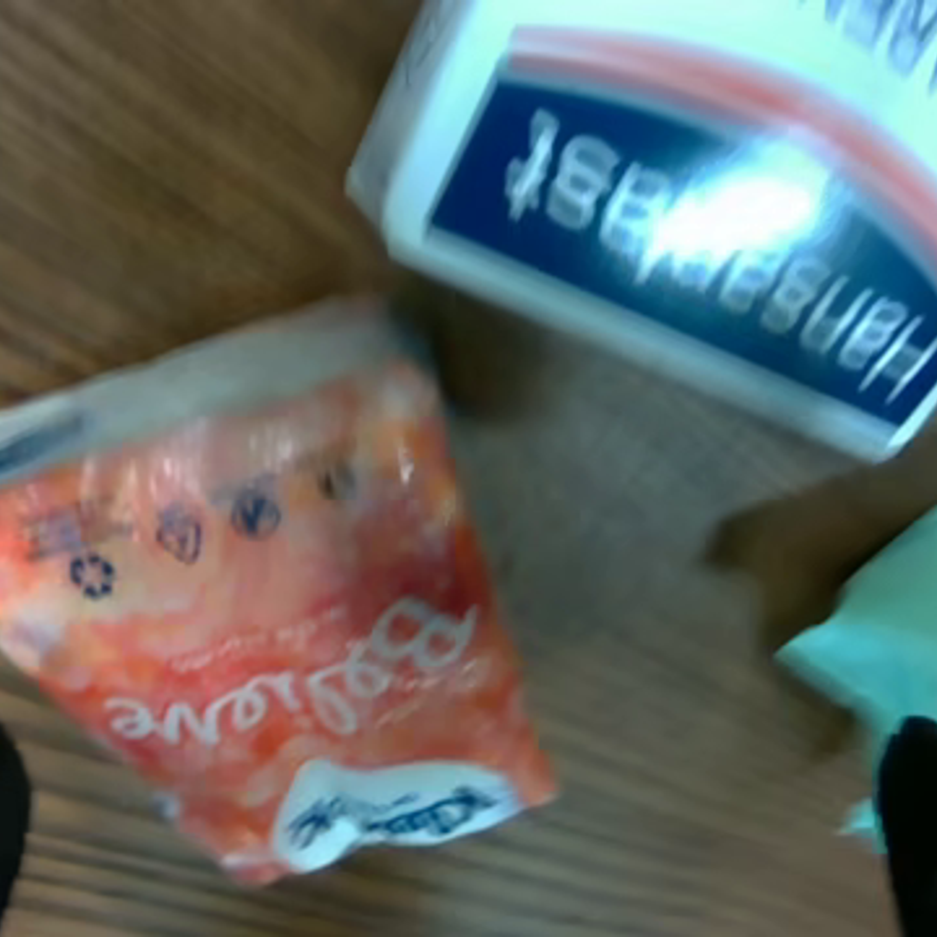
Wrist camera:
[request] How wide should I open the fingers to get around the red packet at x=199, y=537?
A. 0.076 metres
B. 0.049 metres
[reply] B
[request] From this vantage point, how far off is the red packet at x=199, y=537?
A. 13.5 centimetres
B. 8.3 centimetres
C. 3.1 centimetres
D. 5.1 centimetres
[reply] B
